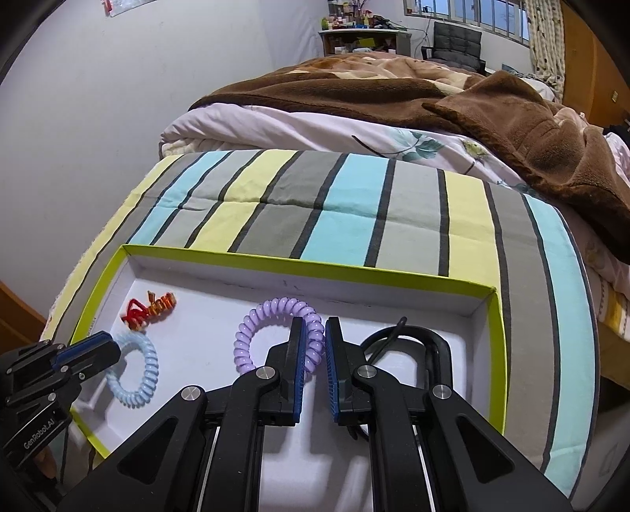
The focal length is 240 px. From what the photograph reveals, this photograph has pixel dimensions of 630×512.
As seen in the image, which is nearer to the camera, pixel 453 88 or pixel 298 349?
pixel 298 349

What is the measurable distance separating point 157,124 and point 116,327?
1244mm

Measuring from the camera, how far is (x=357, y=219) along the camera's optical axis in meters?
0.18

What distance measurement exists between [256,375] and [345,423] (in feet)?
0.11

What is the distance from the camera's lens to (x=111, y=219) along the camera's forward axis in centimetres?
25.4

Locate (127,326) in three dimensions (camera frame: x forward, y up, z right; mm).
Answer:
(154, -52, -155)

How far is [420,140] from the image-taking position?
1.026 feet

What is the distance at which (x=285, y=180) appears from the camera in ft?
0.71

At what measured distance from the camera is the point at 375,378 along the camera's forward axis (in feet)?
0.24

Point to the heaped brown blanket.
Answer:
(512, 114)

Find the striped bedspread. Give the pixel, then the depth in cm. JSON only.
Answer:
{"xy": [354, 189], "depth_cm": 20.0}

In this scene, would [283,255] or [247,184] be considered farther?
[247,184]

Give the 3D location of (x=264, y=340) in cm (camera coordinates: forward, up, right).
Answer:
(13.5, -4.4, -2.9)

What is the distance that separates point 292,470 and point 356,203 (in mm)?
190

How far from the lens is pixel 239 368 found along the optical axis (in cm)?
12.3

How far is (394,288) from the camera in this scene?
4.78 inches

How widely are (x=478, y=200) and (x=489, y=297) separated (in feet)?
0.41

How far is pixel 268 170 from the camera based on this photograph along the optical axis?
0.762ft

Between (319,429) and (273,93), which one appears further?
(273,93)
